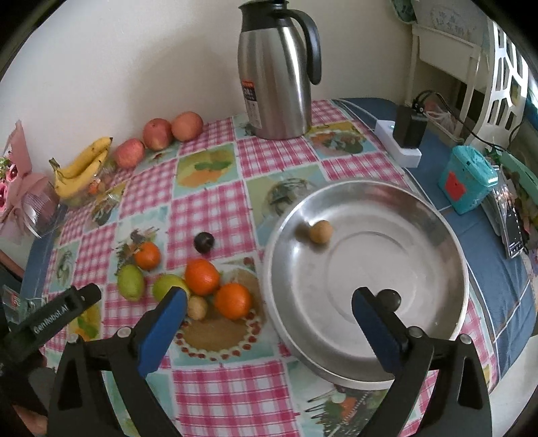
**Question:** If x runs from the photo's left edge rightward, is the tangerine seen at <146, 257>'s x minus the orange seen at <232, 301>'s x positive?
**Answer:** no

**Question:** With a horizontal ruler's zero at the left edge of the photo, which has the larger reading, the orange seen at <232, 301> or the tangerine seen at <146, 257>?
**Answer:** the orange

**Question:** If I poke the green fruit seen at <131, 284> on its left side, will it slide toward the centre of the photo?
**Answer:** yes

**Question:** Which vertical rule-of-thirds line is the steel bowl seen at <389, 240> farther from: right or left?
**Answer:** left

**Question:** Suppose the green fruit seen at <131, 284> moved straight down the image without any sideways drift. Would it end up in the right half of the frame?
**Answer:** no

